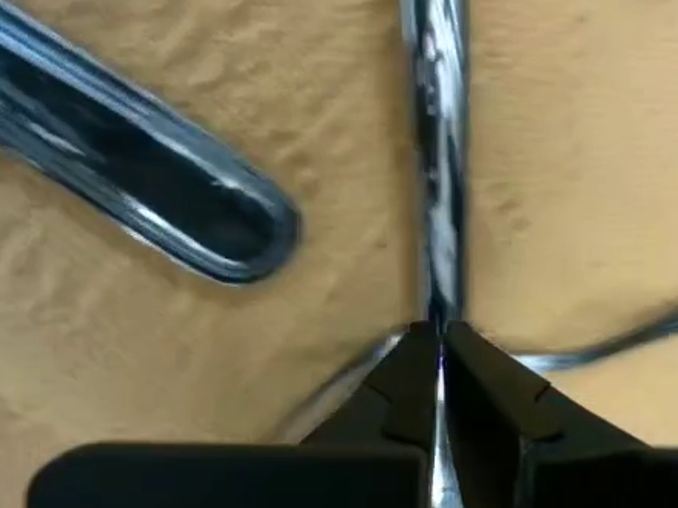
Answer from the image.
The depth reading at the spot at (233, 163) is 8.3 cm.
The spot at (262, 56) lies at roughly 7.9 cm from the camera.
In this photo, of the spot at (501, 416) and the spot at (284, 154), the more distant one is the spot at (284, 154).
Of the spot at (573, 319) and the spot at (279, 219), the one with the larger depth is the spot at (573, 319).
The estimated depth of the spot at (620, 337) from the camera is 14.4 cm.
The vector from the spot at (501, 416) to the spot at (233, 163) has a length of 5.6 cm.
